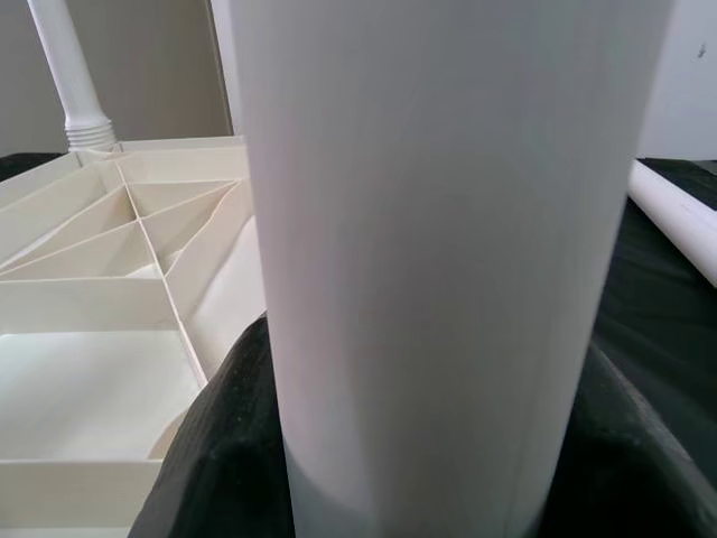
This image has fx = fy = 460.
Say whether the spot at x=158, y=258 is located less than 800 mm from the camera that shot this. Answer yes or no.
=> Yes.
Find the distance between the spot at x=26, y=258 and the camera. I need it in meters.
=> 0.263 m.
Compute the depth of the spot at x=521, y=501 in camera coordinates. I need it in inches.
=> 2.3 in.
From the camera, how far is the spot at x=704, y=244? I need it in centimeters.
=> 26.5 cm.
